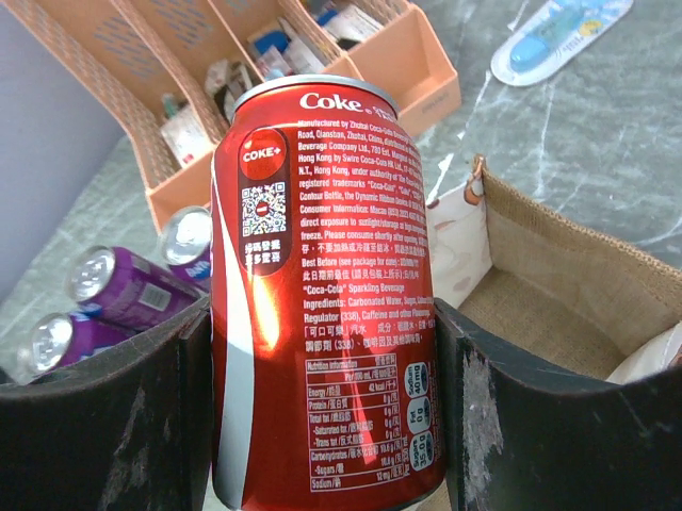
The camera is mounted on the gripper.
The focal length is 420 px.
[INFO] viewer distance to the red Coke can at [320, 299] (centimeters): 9.4
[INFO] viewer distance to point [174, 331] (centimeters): 9.8
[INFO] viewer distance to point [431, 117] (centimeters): 43.6
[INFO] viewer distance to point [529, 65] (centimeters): 43.0
